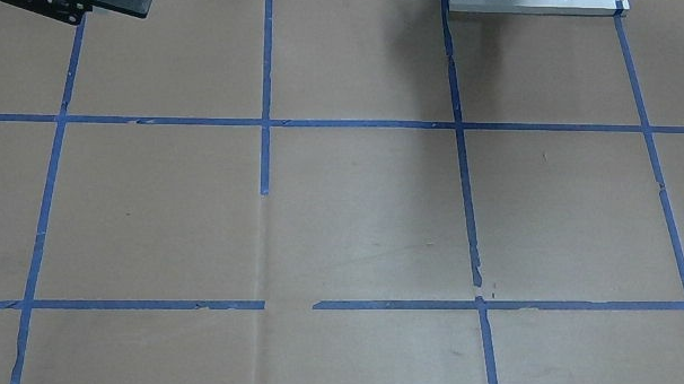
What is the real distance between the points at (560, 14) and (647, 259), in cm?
37.2
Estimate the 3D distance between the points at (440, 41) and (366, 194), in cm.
25.8
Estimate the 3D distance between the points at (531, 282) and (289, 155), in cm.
31.7
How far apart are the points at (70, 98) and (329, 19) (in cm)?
35.0
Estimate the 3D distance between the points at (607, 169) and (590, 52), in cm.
18.3
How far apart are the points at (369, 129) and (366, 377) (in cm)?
31.2
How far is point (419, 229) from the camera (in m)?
0.904
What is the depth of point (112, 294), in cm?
85.1
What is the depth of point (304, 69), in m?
1.009
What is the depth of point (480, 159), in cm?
95.5
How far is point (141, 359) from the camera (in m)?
0.814
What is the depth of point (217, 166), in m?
0.939
